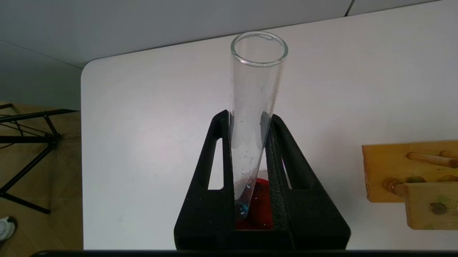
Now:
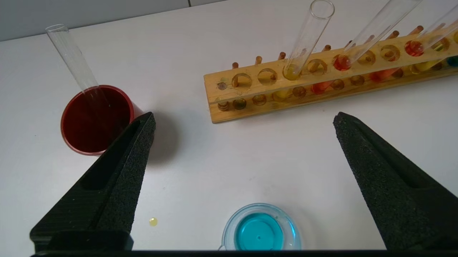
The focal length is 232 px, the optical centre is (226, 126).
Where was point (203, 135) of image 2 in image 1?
[351, 211]
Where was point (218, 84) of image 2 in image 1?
[432, 204]
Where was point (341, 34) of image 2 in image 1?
out of view
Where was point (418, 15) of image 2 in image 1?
out of view
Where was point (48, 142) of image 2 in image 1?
[169, 186]
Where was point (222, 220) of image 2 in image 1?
out of view
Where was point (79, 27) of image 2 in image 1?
[195, 41]
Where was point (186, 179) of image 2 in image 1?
out of view
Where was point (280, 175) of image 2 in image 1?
out of view
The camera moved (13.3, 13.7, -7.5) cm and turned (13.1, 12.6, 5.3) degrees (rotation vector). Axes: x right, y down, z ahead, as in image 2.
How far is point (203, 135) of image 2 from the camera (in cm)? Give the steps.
In image 1: (351, 211)
Lens distortion: small
With the camera's turn undone = (351, 211) rotated by (-13.1, -12.6, -5.3) degrees = (310, 255)
Shift in y = 255 - 135 = 120 px
Pixels from centre = 255 - 126 = 129 px
Depth = (focal length * move down - pixels from centre * move ahead) / shift = (232 * 13.7 - 129 * (-7.5)) / 120 = (3178.4 - (-967.5)) / 120 = 4145.9 / 120 = 34.5 cm
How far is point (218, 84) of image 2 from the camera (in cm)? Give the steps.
In image 1: (432, 204)
Lens distortion: small
With the camera's turn undone = (432, 204) rotated by (-13.1, -12.6, -5.3) degrees = (376, 234)
Shift in x = 376 - 218 = 158 px
Pixels from centre = 376 - 226 = 150 px
Depth = (focal length * move right - pixels from centre * move ahead) / shift = (232 * 13.3 - 150 * (-7.5)) / 158 = (3085.6 - (-1125)) / 158 = 4210.6 / 158 = 26.6 cm
